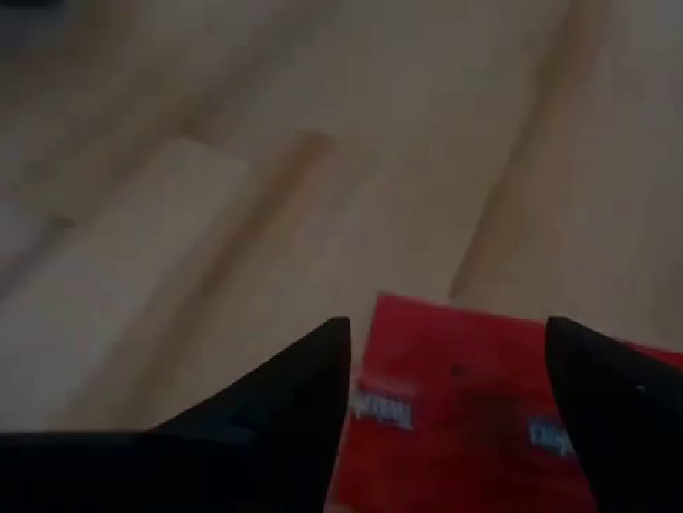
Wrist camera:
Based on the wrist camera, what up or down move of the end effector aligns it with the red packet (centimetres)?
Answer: down: 4.0
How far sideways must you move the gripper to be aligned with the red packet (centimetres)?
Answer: right: 0.3
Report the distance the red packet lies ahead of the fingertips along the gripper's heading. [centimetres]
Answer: 1.0
